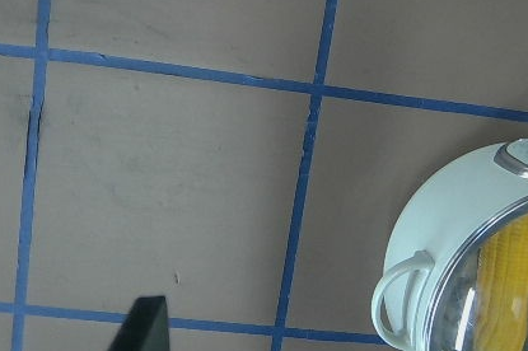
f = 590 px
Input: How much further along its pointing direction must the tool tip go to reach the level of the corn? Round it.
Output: approximately 0.30 m
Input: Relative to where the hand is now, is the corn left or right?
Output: right
